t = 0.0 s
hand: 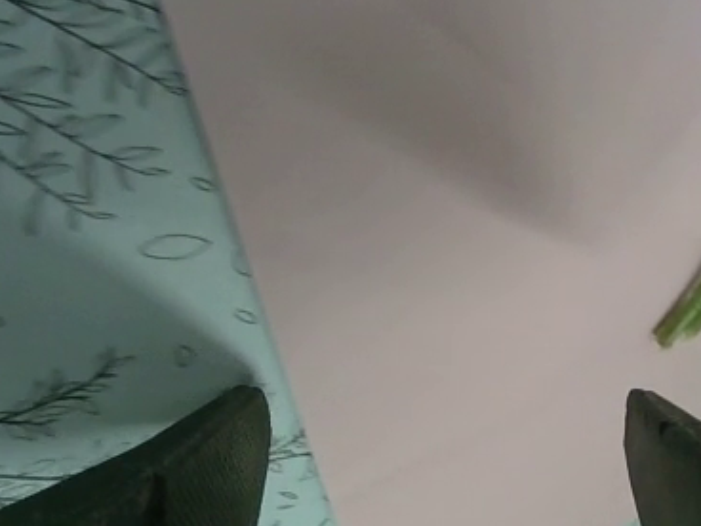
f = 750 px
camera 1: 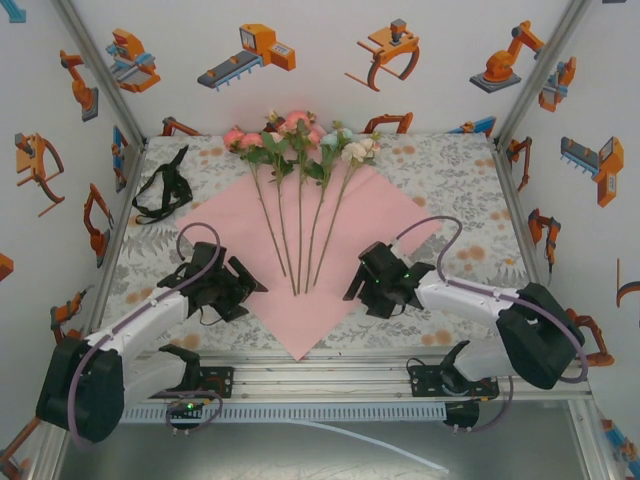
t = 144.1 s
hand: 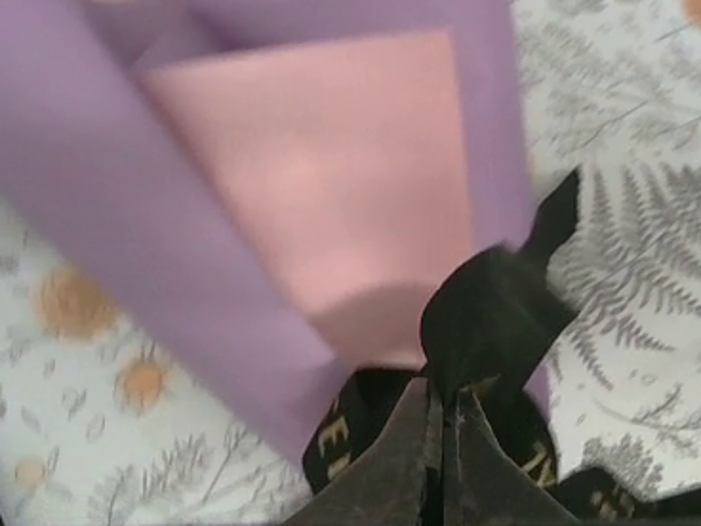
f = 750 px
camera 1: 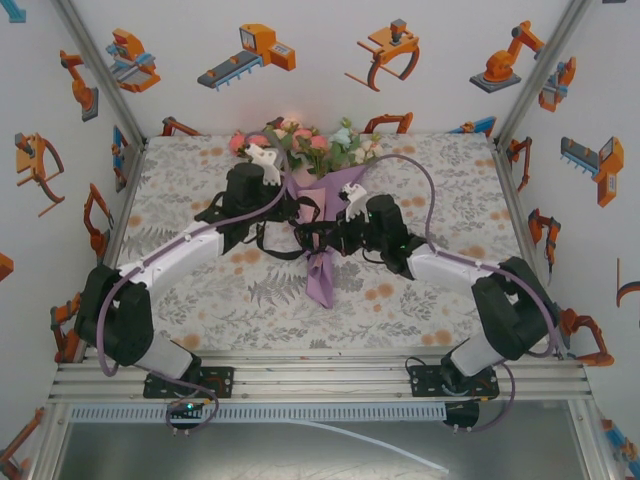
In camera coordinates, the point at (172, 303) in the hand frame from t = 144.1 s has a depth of 25 centimeters.
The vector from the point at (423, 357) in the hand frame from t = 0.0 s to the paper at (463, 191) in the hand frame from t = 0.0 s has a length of 4 centimeters.
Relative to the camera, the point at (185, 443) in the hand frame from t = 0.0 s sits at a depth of 12 centimeters.
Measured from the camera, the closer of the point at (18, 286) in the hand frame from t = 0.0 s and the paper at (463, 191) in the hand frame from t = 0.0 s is the point at (18, 286) in the hand frame from t = 0.0 s.
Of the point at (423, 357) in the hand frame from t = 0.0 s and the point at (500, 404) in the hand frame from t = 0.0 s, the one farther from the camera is the point at (500, 404) in the hand frame from t = 0.0 s.
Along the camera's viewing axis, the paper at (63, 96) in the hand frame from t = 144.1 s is 23 centimeters out.
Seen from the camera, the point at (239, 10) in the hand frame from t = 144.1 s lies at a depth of 30 centimeters.
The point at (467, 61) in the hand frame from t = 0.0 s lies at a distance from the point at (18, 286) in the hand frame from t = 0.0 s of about 8 centimeters.
